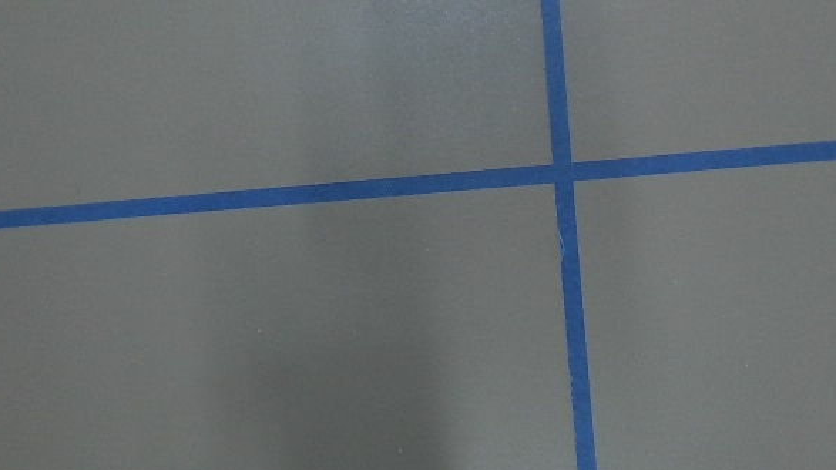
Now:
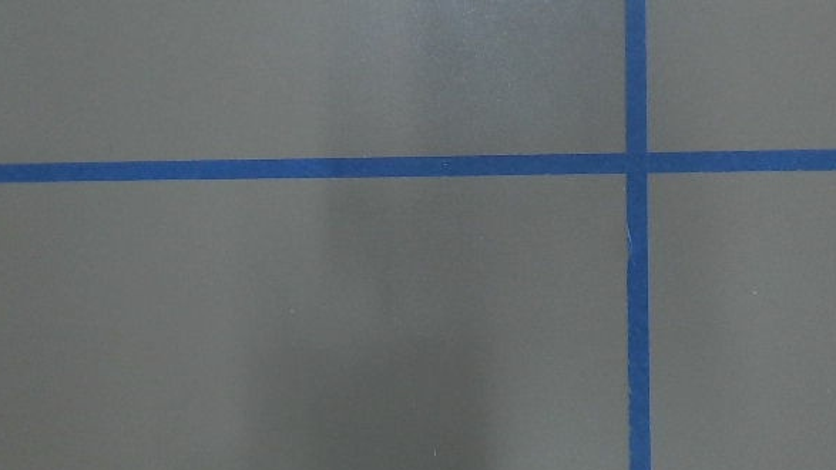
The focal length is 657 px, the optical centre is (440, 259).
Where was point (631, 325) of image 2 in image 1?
[568, 320]
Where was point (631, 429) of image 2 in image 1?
[575, 414]
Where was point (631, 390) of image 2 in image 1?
[572, 379]
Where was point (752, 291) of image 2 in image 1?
[674, 281]
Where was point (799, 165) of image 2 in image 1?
[707, 166]
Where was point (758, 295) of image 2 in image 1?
[679, 285]
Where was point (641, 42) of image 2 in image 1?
[560, 63]
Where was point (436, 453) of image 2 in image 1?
[401, 450]
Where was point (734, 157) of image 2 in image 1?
[649, 162]
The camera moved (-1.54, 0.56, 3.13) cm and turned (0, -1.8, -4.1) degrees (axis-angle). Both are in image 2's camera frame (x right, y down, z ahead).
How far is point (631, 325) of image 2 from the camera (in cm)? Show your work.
Same point in image 1: (568, 320)
Lens distortion: small
Without the rotation = (568, 320) rotated by (0, 1.8, 4.1) degrees = (585, 330)
Disparity in x = 585 − 631 = -46 px
Pixels from centre = 585 − 440 = 145 px
Depth = (focal length × move right − pixels from centre × move ahead) ÷ disparity = (657 × (-1.54) − 145 × 3.13) ÷ (-46) = (-1011.78 − 453.85) ÷ (-46) = -1465.63 ÷ (-46) = 31.9 cm
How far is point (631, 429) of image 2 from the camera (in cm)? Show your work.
Same point in image 1: (575, 414)
Lens distortion: small
Without the rotation = (575, 414) rotated by (0, 1.8, 4.1) degrees = (585, 425)
Disparity in x = 585 − 631 = -46 px
Pixels from centre = 585 − 440 = 145 px
Depth = (focal length × move right − pixels from centre × move ahead) ÷ disparity = (657 × (-1.54) − 145 × 3.13) ÷ (-46) = (-1011.78 − 453.85) ÷ (-46) = -1465.63 ÷ (-46) = 31.9 cm
